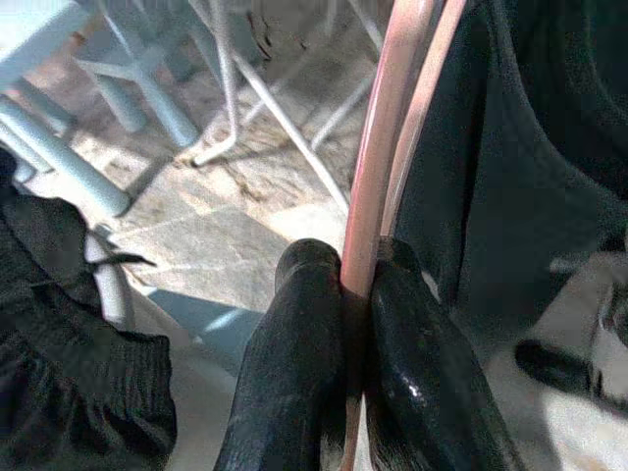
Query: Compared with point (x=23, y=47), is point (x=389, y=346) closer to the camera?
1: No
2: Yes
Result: 2: Yes
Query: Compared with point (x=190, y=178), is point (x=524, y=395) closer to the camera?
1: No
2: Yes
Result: 2: Yes
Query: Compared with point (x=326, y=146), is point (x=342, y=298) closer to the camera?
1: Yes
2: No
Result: 1: Yes
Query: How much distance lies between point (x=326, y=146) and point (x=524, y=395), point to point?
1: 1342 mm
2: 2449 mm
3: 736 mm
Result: 3: 736 mm
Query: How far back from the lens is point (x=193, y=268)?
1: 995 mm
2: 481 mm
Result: 1: 995 mm
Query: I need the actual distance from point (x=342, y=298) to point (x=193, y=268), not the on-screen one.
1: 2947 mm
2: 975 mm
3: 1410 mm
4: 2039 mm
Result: 2: 975 mm
